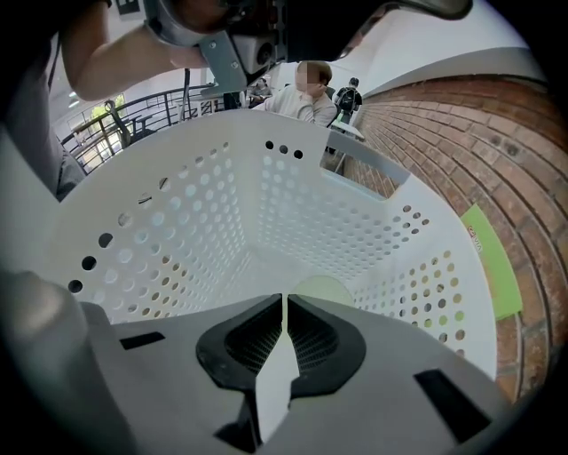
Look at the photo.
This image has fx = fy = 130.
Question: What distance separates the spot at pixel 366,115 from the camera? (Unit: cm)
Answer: 170 cm

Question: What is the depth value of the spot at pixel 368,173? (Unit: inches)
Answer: 41 in

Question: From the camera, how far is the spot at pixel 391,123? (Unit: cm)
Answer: 77 cm

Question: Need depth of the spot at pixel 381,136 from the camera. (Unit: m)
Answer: 0.95 m

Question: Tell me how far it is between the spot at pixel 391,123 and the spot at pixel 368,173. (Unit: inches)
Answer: 19 in

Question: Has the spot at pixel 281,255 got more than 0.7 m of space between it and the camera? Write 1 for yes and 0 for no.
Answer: 0

